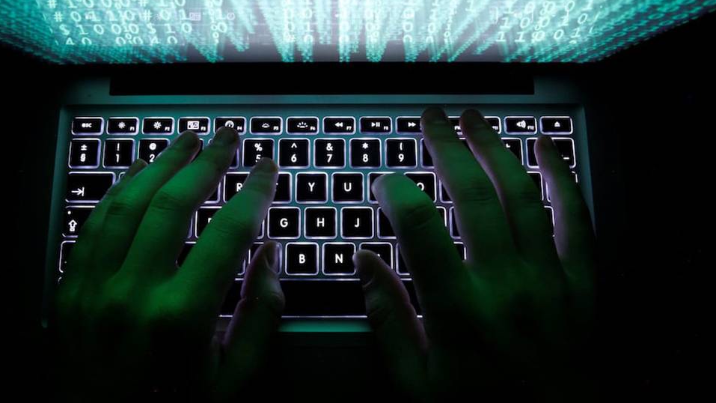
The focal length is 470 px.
* **lens-to-function key row located at (x=305, y=126) distance:** 25.5 cm
* **line length the function key row located at (x=305, y=126) to the backlit keyboard located at (x=305, y=180):** 2.9 cm
* **further back: pixel (x=153, y=228) or the spacebar located at (x=319, y=298):** the spacebar located at (x=319, y=298)
* **deeper object, pixel (x=482, y=331) vs pixel (x=14, y=301):** pixel (x=14, y=301)
